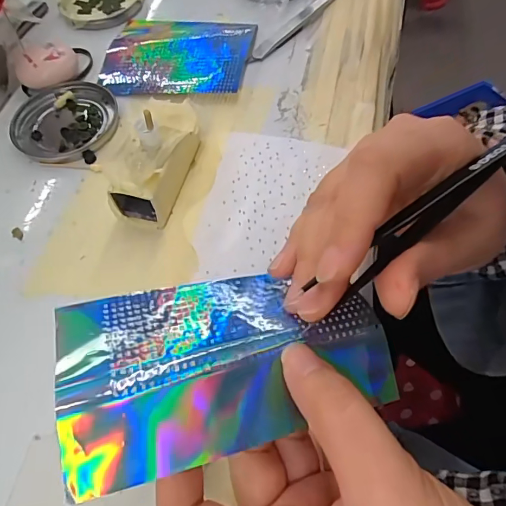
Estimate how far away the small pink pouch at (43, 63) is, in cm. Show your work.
Endpoints: (14, 66), (79, 66)
Actual span ≈ 5.4 cm
Span in pixels = 79 - 14 = 65 px
Focal length ≈ 430 px
Distance = focal length * actual span / span in pixels = 430 * 5.4 / 65 = 35.7 cm
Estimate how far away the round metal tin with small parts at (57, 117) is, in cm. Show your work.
Endpoints: (9, 126), (118, 125)
Actual span ≈ 8.4 cm
Span in pixels = sqrt((118 - 9)^2 + (126 - 125)^2) = 109 px
Distance = focal length * actual span / span in pixels = 430 * 8.4 / 109 = 33.1 cm
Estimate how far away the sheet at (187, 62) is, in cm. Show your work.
Endpoints: (104, 57), (250, 57)
Actual span ≈ 12.4 cm
Span in pixels = 250 - 104 = 146 px
Distance = focal length * actual span / span in pixels = 430 * 12.4 / 146 = 36.5 cm
